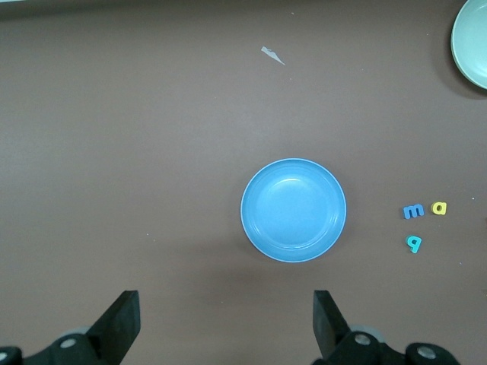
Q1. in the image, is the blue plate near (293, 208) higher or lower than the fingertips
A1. The blue plate near (293, 208) is higher in the image.

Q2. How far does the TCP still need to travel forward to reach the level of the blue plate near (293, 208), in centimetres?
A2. Around 40.6 centimetres to go.

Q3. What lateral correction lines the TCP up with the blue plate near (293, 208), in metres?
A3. Looks like 0.101 metres to the right.

